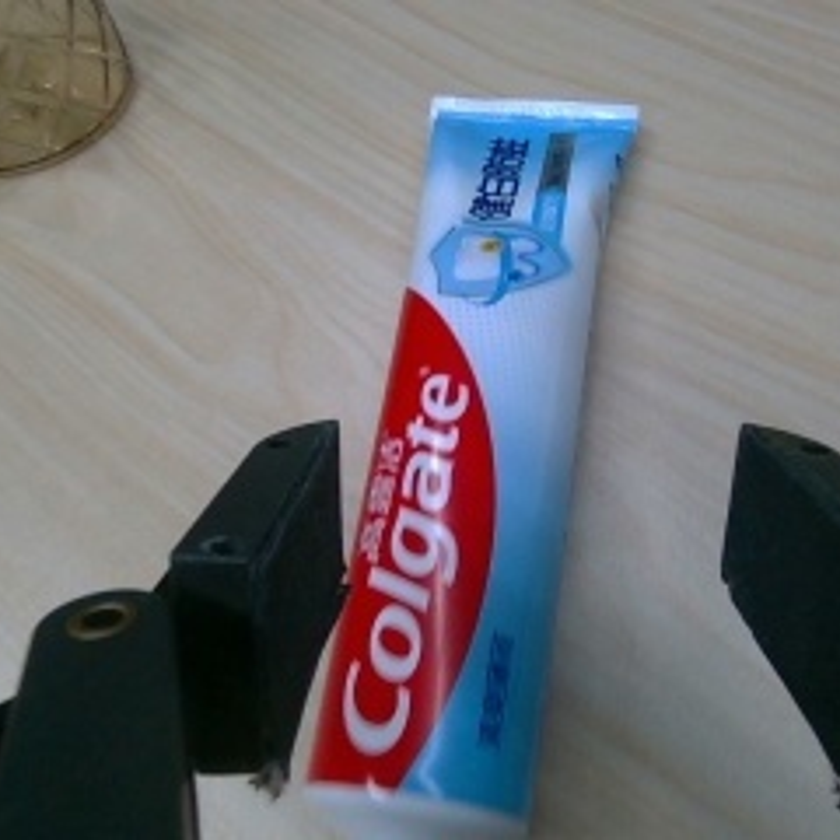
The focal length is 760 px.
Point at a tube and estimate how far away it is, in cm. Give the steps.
Pixel: (474, 509)
Edge pixels: (377, 454), (567, 483)
Size in the image = √((567 - 377)² + (483 - 454)²) = 192 px
True size ≈ 3.8 cm
Depth = focal length · true size / size in the image = 760 · 3.8 / 192 = 15.0 cm
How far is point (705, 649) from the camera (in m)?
0.153
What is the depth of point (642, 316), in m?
0.192
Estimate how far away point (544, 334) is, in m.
0.163
